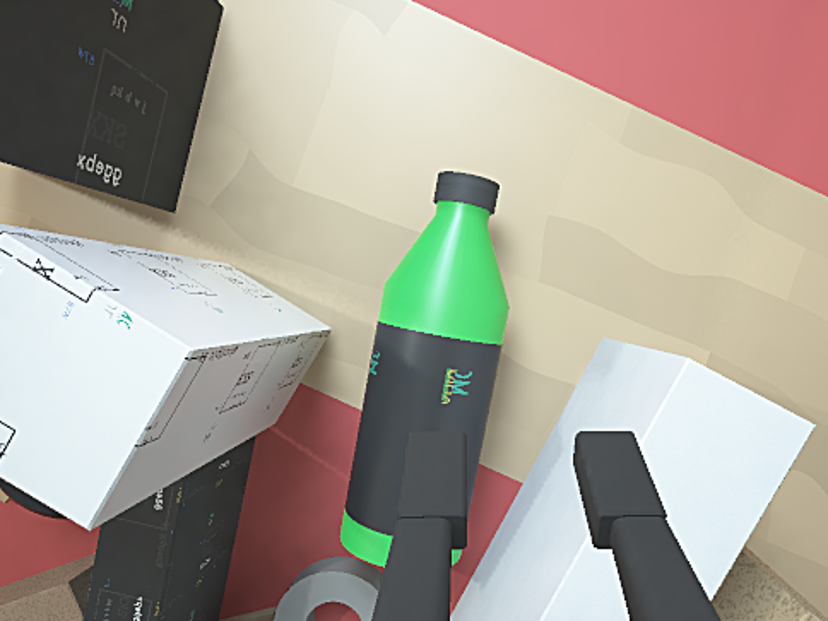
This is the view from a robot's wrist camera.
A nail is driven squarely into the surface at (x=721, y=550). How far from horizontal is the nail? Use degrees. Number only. 90
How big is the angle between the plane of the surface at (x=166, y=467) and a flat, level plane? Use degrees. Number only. 90
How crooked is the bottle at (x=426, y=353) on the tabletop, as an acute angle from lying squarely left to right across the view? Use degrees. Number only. 79
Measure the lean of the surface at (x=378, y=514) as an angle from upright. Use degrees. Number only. 69
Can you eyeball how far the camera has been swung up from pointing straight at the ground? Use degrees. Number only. 6
